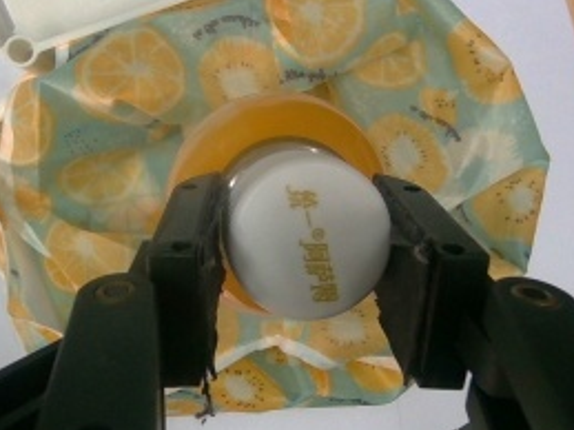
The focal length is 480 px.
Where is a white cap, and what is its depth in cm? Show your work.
Position in the image: (309, 227)
Edge pixels: (227, 231), (388, 231)
Apparent span = 388 - 227 = 161 px
Real span ≈ 3.0 cm
Depth = focal length * real span / apparent span = 480 * 3.0 / 161 = 8.9 cm
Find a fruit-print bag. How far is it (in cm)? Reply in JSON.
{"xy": [346, 32], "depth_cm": 24.0}
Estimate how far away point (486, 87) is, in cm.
23.5
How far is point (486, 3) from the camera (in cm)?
31.8
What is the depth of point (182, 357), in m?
0.078
